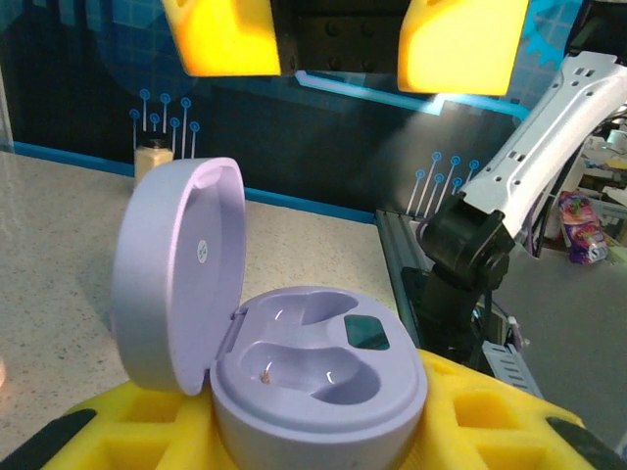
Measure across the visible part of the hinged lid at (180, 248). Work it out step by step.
Real size: about 3.7 cm
Edges: (163, 390), (192, 159)
Apparent size = sqrt((192 - 163)^2 + (390 - 159)^2) = 233 px
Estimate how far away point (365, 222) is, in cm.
73.8
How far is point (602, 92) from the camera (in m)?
0.363
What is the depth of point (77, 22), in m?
0.623
